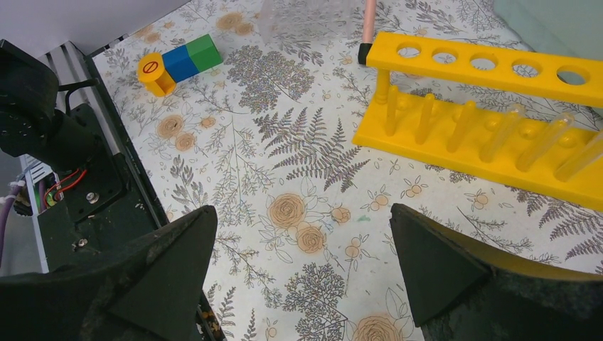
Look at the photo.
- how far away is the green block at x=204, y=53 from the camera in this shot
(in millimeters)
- That's 439 millimeters.
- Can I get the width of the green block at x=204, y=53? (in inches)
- Approximately 1.5 inches.
